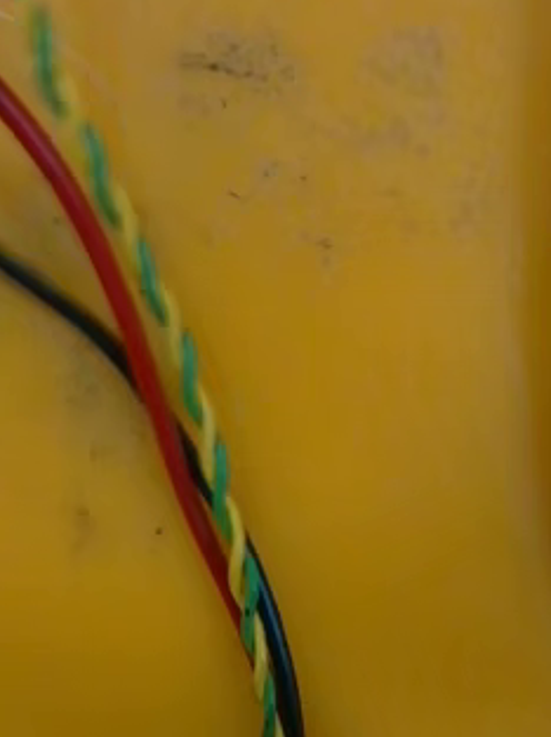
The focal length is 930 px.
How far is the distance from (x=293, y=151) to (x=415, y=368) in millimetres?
22

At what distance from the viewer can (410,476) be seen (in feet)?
0.28

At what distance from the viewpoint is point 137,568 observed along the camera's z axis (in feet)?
0.29

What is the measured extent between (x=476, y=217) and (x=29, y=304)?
40mm

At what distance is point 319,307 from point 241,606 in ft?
0.10

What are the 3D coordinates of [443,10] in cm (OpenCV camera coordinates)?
(1.4, -2.9, 8.0)

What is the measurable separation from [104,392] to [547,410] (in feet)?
0.13

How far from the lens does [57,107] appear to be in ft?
0.27

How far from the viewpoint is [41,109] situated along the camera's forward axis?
3.19 inches

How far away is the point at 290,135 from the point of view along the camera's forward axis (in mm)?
81

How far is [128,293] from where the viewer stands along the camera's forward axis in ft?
0.27

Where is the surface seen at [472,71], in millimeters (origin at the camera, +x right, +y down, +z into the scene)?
(17, -25, 81)

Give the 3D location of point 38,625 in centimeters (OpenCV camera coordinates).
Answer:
(-2.3, 2.5, 8.8)

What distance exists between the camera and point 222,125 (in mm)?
81

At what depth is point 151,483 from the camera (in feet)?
0.28

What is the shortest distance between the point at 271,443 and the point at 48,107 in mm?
35

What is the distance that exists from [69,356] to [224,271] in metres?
0.02

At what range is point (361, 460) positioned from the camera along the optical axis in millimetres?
86
